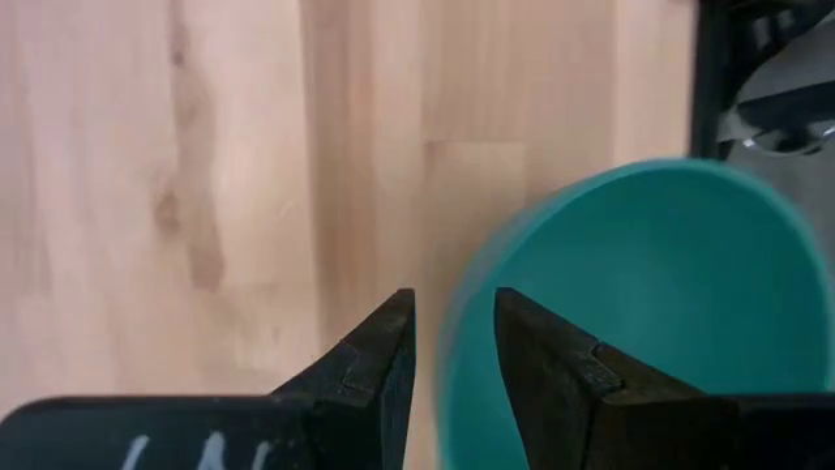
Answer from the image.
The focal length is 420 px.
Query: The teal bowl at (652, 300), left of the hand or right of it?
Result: Right
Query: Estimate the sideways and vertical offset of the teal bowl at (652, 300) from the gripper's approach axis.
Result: 3.5 inches to the right and 1.2 inches down
